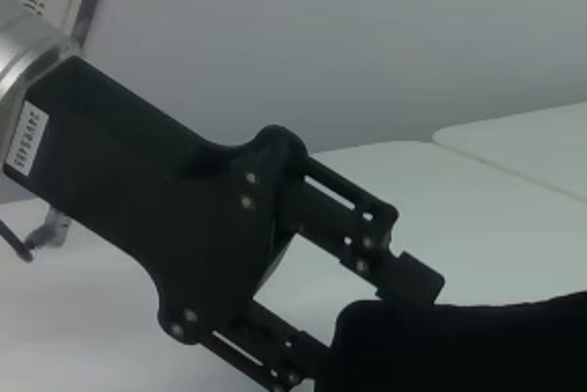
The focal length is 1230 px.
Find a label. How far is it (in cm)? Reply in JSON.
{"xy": [27, 137], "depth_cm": 40.3}
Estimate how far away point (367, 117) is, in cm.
87.6
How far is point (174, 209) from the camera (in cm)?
40.4
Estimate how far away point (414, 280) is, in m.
0.441
